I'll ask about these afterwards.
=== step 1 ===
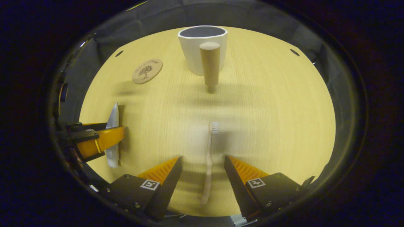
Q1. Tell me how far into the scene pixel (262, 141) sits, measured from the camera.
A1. In camera coordinates, pixel (262, 141) has a depth of 0.158m.

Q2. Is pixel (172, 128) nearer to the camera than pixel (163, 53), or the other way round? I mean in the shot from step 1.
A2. The nearer to the camera, of pixel (163, 53) and pixel (172, 128), is pixel (172, 128).

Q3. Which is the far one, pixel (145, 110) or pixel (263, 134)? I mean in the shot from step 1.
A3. Depth comparison of pixel (145, 110) and pixel (263, 134): the farther is pixel (145, 110).

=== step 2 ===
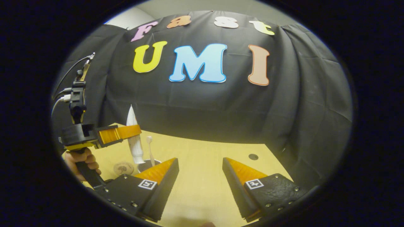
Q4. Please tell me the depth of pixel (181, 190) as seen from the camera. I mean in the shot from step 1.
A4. The estimated depth of pixel (181, 190) from the camera is 0.154m.

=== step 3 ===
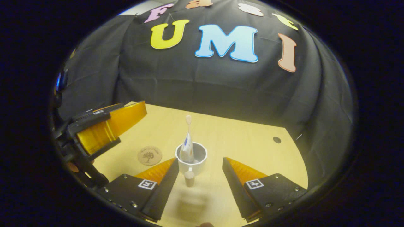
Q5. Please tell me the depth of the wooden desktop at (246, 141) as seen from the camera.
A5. The camera is separated from the wooden desktop at (246, 141) by 0.383m.

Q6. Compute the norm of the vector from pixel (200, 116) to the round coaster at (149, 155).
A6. As the crow flies, pixel (200, 116) to the round coaster at (149, 155) is 0.324m.

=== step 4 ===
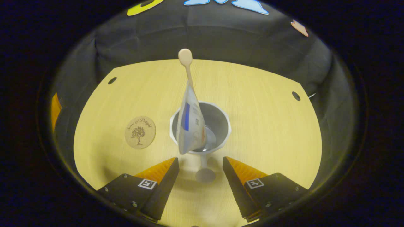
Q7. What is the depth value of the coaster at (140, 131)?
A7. Measured from the camera, the coaster at (140, 131) is 0.206m away.

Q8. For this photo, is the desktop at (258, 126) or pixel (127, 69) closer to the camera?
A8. Of the desktop at (258, 126) and pixel (127, 69), the camera is closer to the desktop at (258, 126).

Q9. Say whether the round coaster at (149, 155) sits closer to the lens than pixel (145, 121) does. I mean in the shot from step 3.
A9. Yes

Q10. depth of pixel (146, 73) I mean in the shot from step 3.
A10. The range from the camera to pixel (146, 73) is 0.600m.

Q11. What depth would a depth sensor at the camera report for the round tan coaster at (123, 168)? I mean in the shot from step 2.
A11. In camera coordinates, the round tan coaster at (123, 168) has a depth of 0.251m.

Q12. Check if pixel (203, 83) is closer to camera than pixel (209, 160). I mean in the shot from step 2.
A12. No

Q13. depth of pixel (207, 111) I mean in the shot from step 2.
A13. Pixel (207, 111) has a depth from the camera of 0.575m.

